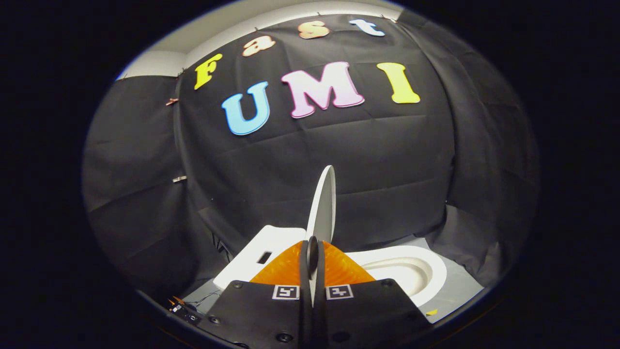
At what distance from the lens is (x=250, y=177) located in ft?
2.864

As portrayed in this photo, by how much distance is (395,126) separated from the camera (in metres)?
0.675

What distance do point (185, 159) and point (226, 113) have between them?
1.746 ft

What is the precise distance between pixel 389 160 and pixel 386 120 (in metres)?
0.230

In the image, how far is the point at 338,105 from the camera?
0.687 meters

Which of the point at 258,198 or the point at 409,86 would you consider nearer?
the point at 409,86

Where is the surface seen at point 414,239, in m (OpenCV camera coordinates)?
(0.771, 0.521, 0.975)

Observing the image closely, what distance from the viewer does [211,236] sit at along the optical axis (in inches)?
41.28

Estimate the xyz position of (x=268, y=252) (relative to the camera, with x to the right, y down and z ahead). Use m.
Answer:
(-0.151, 0.266, 0.453)

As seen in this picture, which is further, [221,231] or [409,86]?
[221,231]

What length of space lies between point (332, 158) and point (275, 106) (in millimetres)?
432

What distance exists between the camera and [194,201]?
964mm

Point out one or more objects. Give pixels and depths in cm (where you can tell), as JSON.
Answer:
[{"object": "black cloth wall", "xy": [387, 160], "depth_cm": 73.0}, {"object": "raised toilet lid", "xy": [323, 204]}]

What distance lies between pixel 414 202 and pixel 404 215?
4.20 inches

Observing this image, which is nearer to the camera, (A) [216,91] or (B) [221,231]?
(A) [216,91]

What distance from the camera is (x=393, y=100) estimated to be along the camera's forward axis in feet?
2.097

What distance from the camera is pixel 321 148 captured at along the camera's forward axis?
76.1cm

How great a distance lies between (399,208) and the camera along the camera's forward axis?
0.811m
